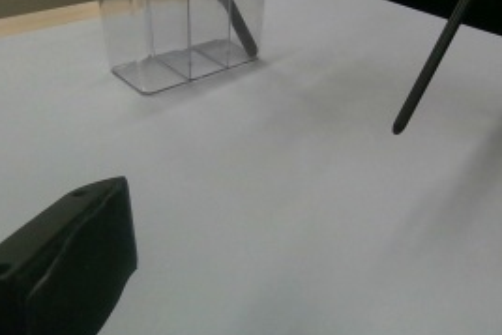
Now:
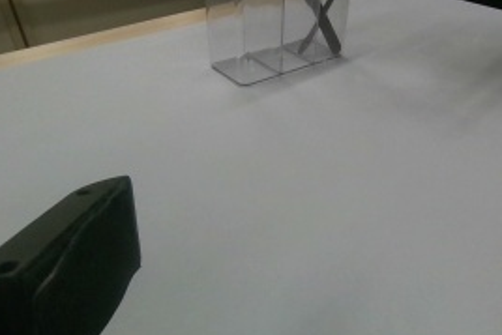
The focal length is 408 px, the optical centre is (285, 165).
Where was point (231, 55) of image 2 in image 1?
[132, 58]
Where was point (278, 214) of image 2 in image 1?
[178, 252]
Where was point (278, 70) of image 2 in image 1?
[187, 75]
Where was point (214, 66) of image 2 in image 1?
[114, 70]
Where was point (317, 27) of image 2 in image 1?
[230, 26]
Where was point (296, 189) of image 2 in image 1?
[202, 220]
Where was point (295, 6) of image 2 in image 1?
[203, 3]
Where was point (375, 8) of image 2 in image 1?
[297, 5]
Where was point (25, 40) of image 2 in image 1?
out of view
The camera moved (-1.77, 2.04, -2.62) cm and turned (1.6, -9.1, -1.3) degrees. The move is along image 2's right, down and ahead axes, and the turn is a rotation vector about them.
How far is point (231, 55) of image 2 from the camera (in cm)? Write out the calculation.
Match in image 1: (132, 58)
Lens distortion: small
With the camera's turn undone = (132, 58) rotated by (-1.6, 9.1, 1.3) degrees = (205, 72)
Parallax in x = 205 − 231 = -26 px
Pixels from centre = 205 − 285 = -80 px
Depth = (focal length × move right − pixels from centre × move ahead) ÷ parallax = (408 × (-1.77) − (-80) × (-2.62)) ÷ (-26) = (-722.16 − 209.6) ÷ (-26) = -931.76 ÷ (-26) = 35.8 cm
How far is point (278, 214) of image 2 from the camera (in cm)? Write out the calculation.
Match in image 1: (178, 252)
Lens distortion: small
With the camera's turn undone = (178, 252) rotated by (-1.6, 9.1, 1.3) degrees = (243, 260)
Parallax in y = 260 − 214 = 46 px
Pixels from centre = 260 − 165 = 95 px
Depth = (focal length × move down − pixels from centre × move ahead) ÷ parallax = (408 × 2.04 − 95 × (-2.62)) ÷ 46 = (832.32 − (-248.9)) ÷ 46 = 1081.22 ÷ 46 = 23.5 cm
